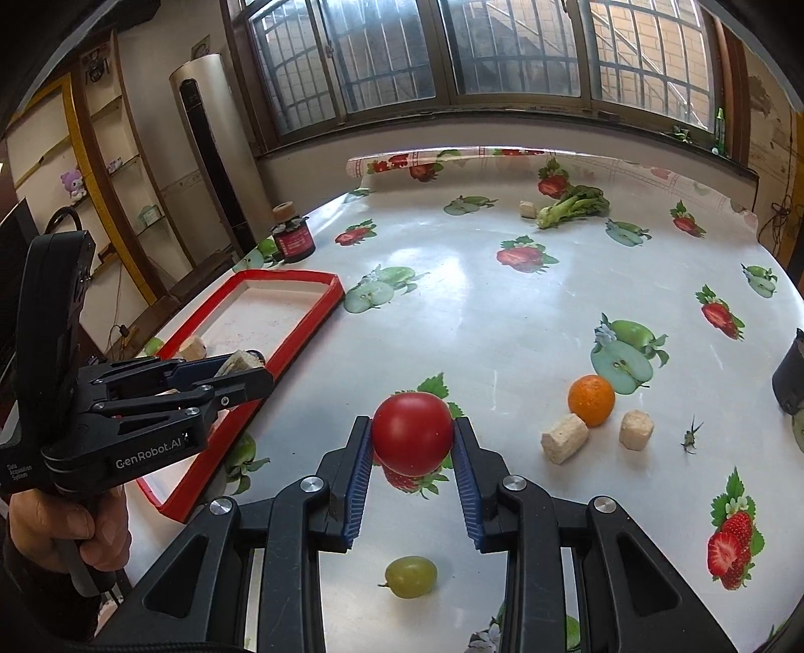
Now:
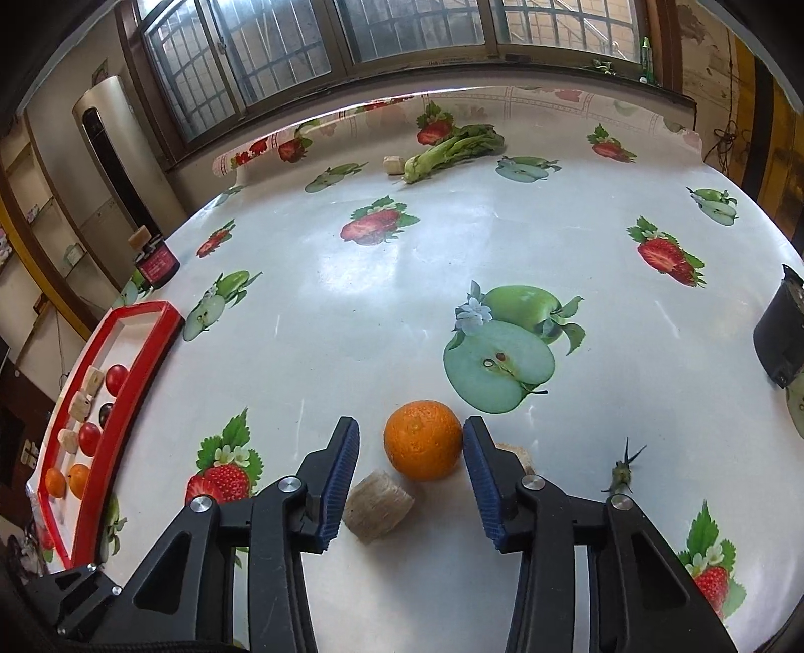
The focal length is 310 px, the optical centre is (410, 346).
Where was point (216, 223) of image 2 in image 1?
[349, 218]
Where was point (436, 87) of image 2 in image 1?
[538, 135]
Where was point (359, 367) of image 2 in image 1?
[535, 355]
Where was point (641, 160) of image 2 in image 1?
[709, 237]
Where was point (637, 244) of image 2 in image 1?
[701, 305]
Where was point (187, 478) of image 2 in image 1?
hidden
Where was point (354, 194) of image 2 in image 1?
[494, 226]
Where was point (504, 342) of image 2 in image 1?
[624, 354]
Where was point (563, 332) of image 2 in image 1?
[657, 354]
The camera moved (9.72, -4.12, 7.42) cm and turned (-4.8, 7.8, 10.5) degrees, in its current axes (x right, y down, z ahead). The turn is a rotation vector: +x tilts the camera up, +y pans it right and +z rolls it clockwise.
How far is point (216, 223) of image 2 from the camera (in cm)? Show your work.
In image 1: (349, 218)
Lens distortion: too large to triangulate
Depth: about 41.9 cm
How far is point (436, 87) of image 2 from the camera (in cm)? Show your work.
In image 1: (538, 135)
Lens distortion: too large to triangulate
Depth: about 85.1 cm
